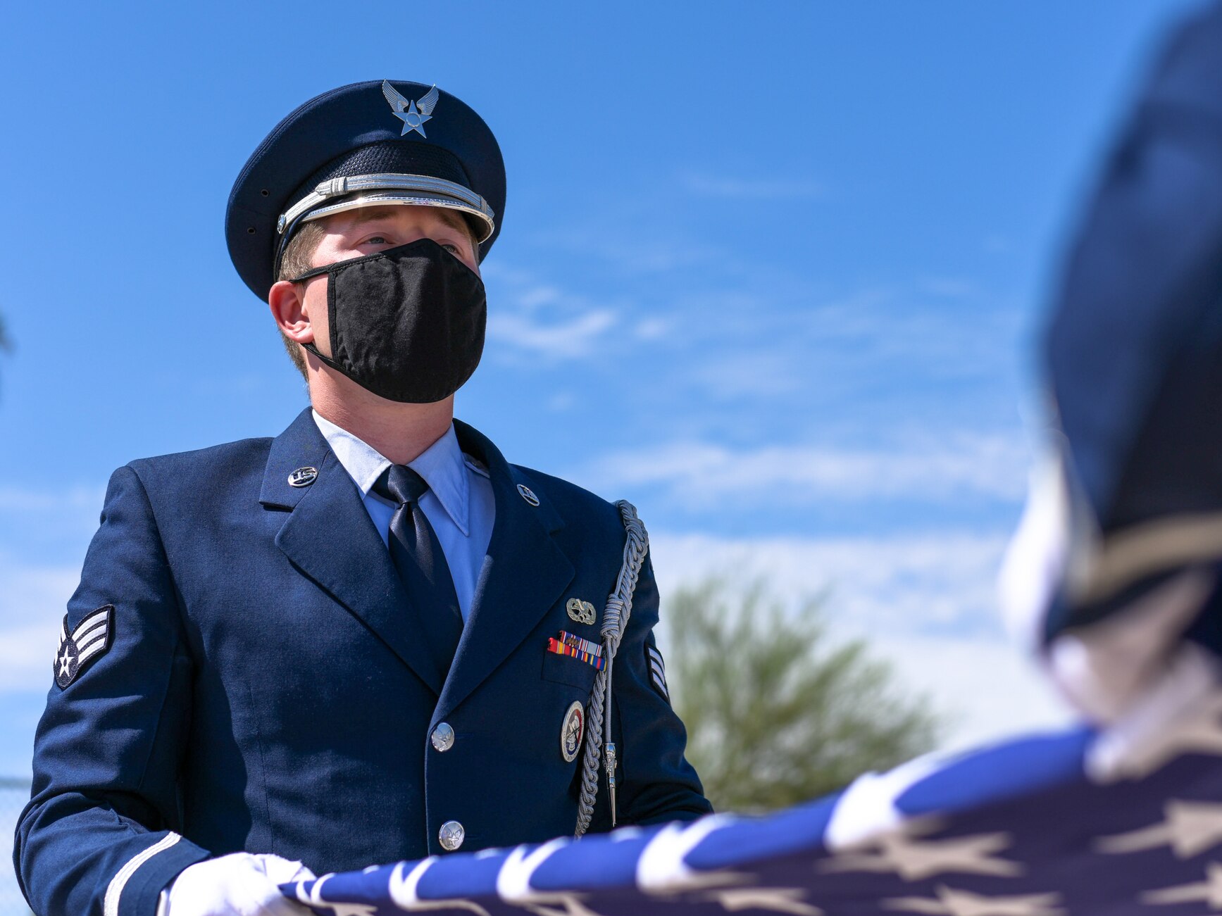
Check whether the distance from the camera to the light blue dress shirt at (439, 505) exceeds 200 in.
No.
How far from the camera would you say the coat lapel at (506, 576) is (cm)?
~180.9 cm.
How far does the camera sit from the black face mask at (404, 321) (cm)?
~184.2 cm.
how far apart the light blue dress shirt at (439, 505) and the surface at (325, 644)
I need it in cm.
~19.7 cm.
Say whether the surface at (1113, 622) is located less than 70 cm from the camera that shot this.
No.
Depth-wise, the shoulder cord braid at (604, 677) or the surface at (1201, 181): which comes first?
The surface at (1201, 181).
